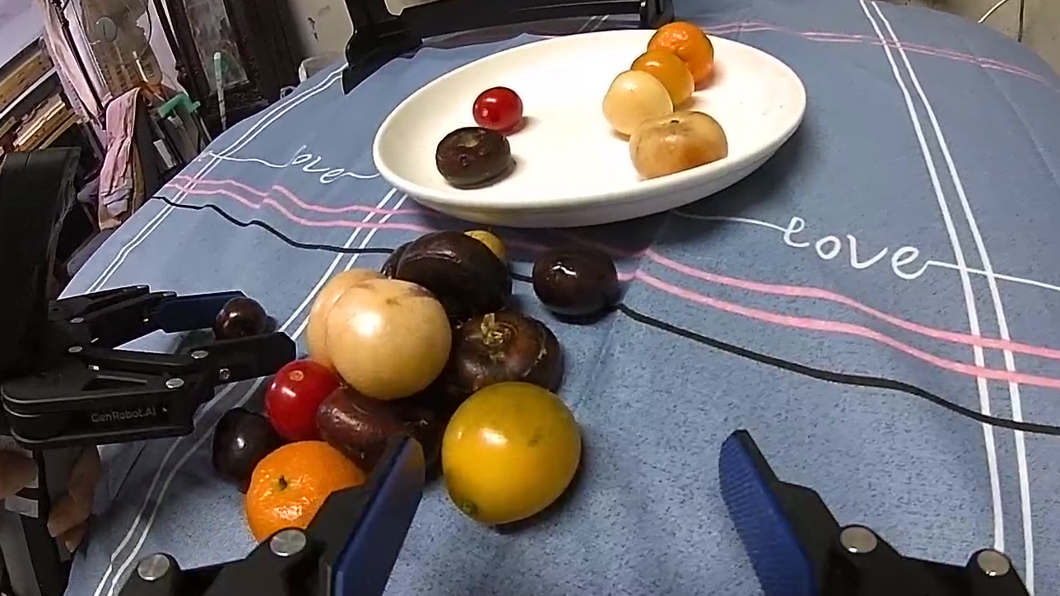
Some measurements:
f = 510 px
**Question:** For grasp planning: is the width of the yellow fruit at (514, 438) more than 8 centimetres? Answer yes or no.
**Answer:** No

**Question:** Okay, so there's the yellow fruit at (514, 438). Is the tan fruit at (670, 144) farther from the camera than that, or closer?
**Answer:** Farther

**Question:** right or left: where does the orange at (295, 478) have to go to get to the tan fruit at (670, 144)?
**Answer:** Right

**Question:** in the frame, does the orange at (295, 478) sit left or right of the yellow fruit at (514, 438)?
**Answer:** Left

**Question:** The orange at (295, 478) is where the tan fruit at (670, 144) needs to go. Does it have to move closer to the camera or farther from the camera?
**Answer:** Closer

